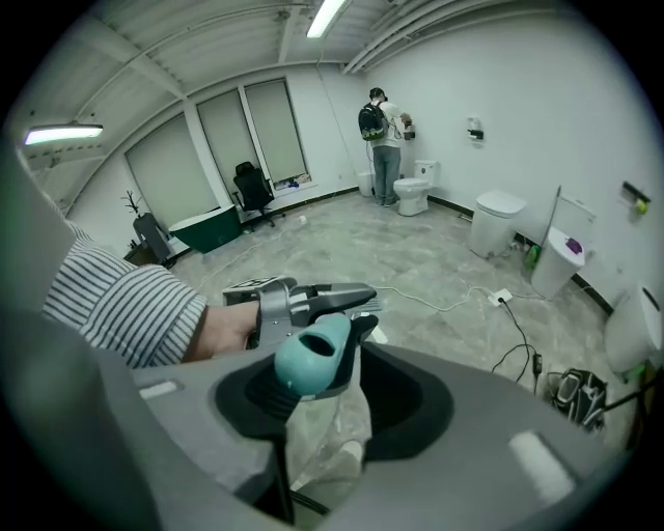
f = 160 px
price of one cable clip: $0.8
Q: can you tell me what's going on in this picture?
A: it's a wide fisheye view of a white-walled room with several bathroom fixtures along the right wall, someone facing away at the back, and a striped-sleeved arm by a gripper up close.
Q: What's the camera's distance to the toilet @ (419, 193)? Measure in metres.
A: 1.77 m
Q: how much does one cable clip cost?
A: one cable clip costs $0.8.
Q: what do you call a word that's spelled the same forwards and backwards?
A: it's called a palindrome.
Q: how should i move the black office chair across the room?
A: roll it slowly, avoiding the cables
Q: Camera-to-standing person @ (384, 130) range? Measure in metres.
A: 1.60 m
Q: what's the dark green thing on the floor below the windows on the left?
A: a green tub, like a bathtub
